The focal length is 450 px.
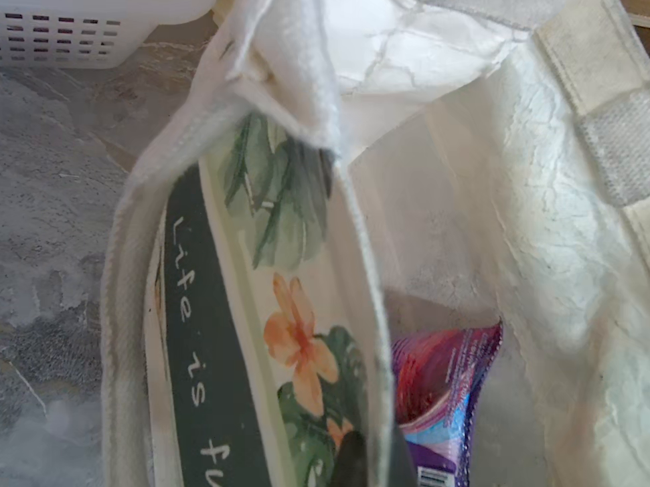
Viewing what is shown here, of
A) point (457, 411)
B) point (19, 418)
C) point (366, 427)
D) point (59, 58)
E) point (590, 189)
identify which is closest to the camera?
point (366, 427)

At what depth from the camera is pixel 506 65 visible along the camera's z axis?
0.171 metres

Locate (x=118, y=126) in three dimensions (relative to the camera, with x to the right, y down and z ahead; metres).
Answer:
(-0.135, -0.074, 0.307)

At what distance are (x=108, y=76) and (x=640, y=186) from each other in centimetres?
31.9

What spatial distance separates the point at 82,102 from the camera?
300mm

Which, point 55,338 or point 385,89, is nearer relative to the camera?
point 385,89

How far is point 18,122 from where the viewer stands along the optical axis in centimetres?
28.2

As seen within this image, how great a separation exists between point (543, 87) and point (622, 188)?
0.050 metres

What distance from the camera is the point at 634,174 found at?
16.5 cm

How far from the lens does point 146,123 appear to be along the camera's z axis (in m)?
0.316

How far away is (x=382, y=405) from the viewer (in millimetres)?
76

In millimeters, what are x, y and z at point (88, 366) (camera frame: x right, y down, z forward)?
(-127, 61, 267)

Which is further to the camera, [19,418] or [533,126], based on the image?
[19,418]

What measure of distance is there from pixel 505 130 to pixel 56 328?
0.251 m

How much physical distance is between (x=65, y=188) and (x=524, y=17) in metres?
0.266

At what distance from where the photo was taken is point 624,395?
17.8 cm

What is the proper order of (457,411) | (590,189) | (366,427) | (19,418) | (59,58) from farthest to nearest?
1. (59,58)
2. (19,418)
3. (457,411)
4. (590,189)
5. (366,427)

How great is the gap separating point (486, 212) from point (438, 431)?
0.095 m

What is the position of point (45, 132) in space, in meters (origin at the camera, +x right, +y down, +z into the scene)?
(-0.167, -0.065, 0.287)

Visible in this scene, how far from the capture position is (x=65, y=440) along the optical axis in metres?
0.256

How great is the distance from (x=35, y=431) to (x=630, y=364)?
0.924 feet

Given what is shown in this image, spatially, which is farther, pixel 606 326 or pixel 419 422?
pixel 419 422

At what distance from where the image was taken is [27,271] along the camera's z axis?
265 millimetres
